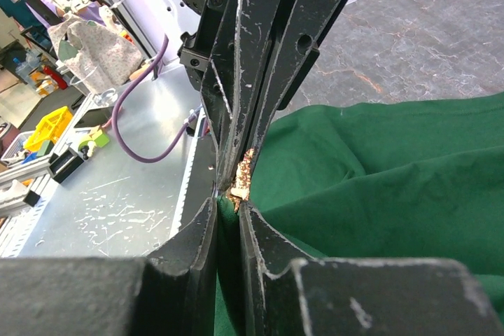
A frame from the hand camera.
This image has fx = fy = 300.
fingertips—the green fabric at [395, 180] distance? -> Estimated at 196 mm.
